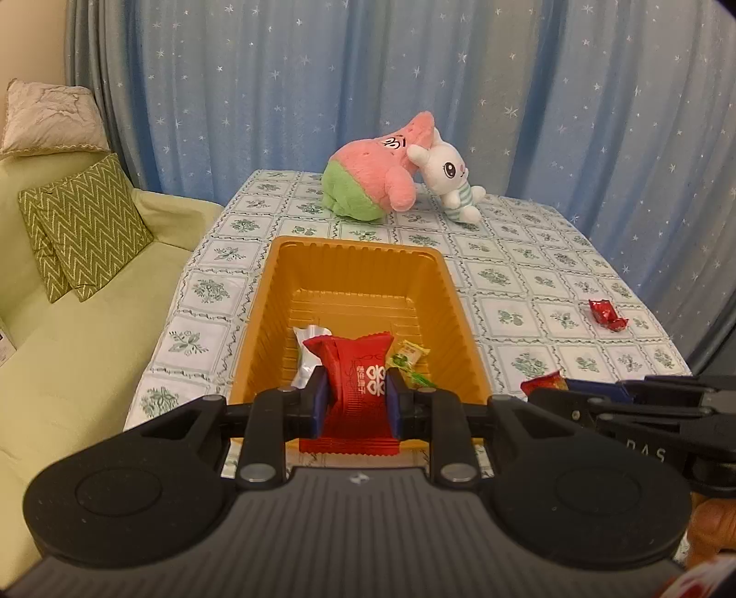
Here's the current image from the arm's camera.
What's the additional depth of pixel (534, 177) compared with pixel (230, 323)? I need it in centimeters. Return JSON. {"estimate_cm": 45.4}
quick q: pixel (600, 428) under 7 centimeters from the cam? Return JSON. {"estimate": false}
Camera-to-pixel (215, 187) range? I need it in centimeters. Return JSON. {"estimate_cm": 110.3}
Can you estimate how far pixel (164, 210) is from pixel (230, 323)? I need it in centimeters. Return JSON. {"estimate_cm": 85.9}
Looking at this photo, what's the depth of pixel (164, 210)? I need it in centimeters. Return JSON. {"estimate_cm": 100.3}
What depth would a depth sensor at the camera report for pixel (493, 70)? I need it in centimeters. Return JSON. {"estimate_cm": 64.3}
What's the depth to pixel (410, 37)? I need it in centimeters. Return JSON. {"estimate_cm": 67.8}
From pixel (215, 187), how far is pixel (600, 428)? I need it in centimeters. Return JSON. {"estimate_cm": 123.8}
